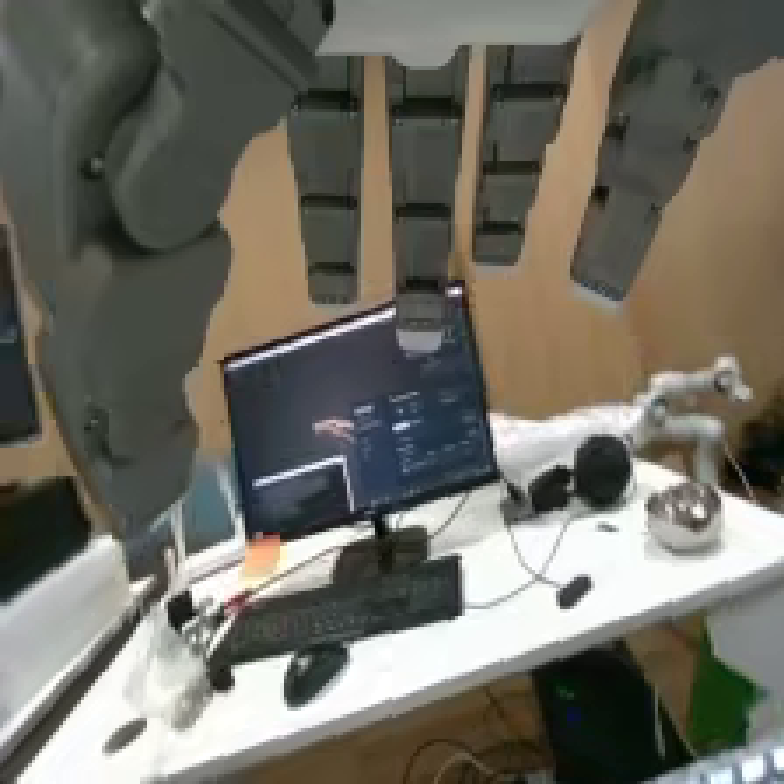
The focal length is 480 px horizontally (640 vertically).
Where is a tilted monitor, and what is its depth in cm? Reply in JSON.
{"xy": [365, 421], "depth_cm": 102.3}
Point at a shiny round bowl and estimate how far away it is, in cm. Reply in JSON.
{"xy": [684, 516], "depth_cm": 75.5}
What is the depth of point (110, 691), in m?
0.87
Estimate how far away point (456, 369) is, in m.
1.01
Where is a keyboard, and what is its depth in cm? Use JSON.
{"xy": [337, 614], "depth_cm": 84.9}
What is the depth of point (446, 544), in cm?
101.9
